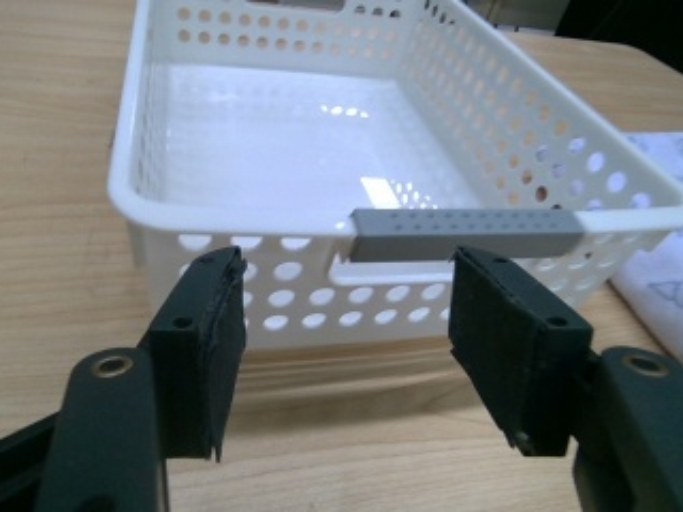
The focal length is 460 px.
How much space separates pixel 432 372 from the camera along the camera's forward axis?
0.665ft

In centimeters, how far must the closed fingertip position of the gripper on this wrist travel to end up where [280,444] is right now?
8.2

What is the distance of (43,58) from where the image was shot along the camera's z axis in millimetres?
319

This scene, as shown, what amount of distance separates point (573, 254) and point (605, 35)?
4.866ft

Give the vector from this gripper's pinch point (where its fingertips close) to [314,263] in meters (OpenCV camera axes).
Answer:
(-0.008, -0.005, 0.030)

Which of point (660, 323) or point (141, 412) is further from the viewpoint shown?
point (660, 323)

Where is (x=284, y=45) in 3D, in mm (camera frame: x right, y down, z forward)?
(-46, -168, 366)

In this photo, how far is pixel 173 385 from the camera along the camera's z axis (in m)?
0.069

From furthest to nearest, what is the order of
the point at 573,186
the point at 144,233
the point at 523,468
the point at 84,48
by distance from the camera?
the point at 84,48, the point at 573,186, the point at 523,468, the point at 144,233

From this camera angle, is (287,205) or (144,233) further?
(287,205)

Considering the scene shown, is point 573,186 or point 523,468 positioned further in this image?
point 573,186

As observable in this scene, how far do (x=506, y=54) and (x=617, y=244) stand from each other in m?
0.148

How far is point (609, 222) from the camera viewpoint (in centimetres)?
16.2

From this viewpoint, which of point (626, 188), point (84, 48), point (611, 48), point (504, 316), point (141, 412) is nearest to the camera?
point (141, 412)

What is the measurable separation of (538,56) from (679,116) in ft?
0.509

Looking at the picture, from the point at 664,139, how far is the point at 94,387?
1.301 feet

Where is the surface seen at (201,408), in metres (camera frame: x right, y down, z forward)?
(-0.022, 0.024, 0.070)

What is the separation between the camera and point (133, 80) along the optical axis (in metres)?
0.162

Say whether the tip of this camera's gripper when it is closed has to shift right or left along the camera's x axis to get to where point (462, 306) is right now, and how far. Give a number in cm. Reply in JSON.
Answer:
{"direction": "right", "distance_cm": 2.5}

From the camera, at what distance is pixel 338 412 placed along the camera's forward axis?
17.9cm

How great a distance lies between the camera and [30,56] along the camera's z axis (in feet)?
1.044

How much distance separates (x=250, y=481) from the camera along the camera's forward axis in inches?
6.04

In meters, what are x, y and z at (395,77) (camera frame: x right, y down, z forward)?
(0.046, -0.153, 0.403)

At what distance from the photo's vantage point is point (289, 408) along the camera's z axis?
17.5 cm

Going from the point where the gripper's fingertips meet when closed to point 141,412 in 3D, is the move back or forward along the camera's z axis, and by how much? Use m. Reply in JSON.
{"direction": "back", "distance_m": 0.059}

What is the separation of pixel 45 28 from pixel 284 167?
251 mm

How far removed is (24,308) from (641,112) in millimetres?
551
